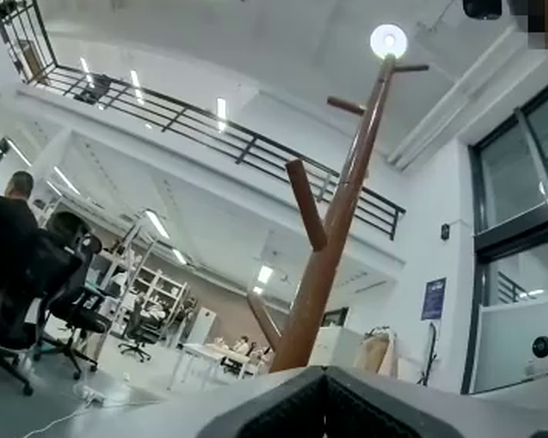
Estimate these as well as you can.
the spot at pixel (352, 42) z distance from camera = 310.1 centimetres
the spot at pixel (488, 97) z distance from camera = 225.5 centimetres
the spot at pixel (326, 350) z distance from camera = 286.1 centimetres
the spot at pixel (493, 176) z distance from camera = 222.5 centimetres
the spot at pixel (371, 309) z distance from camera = 310.4 centimetres
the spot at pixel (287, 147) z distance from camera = 371.3 centimetres
